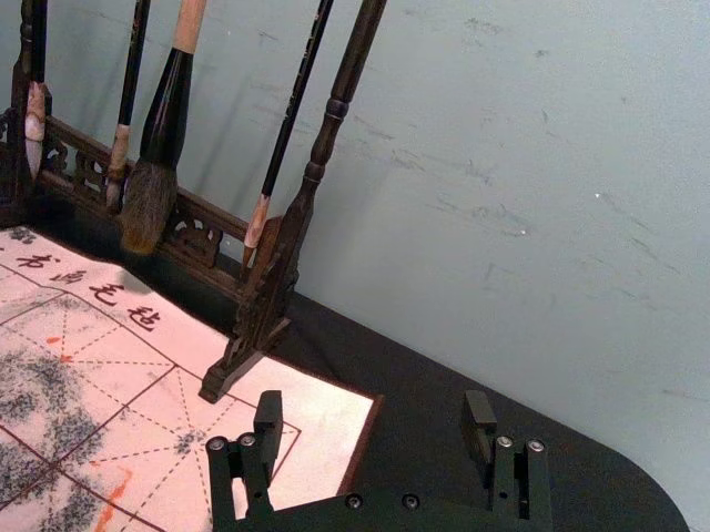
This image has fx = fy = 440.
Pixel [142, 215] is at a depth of 297mm.
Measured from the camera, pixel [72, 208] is 425mm away.
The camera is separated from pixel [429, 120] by 367mm.
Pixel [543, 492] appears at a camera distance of 119mm.
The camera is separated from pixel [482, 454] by 142mm.
